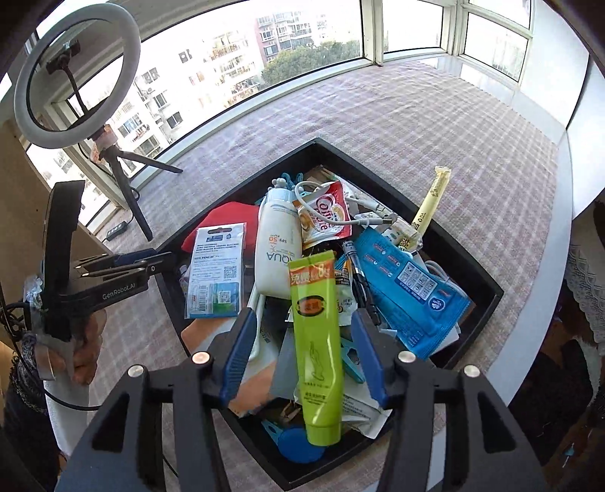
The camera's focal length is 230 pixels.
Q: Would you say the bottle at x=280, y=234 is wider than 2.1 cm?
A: Yes.
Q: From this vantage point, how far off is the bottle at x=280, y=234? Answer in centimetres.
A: 21.6 cm.
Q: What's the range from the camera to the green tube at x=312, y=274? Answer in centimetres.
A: 17.9 cm.
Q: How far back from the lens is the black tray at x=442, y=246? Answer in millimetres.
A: 239 mm.
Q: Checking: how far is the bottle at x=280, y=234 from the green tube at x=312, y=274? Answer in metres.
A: 0.057 m.
